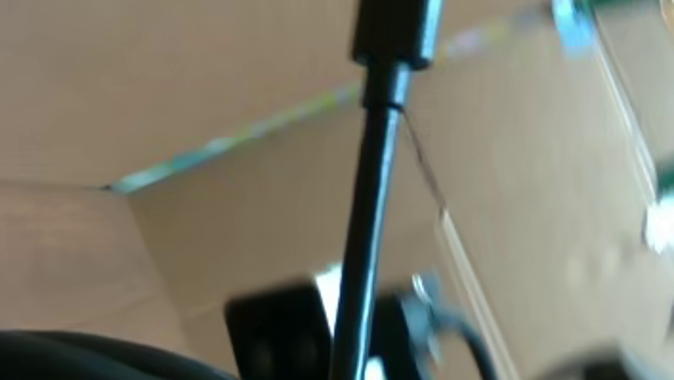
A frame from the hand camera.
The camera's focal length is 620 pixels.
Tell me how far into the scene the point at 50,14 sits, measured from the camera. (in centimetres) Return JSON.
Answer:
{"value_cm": 40.9}
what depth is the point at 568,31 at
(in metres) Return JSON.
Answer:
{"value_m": 0.916}
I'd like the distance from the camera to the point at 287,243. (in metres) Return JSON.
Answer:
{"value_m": 0.950}
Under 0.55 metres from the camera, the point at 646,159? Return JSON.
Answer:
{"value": false}
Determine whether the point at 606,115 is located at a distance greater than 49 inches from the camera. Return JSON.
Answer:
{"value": false}
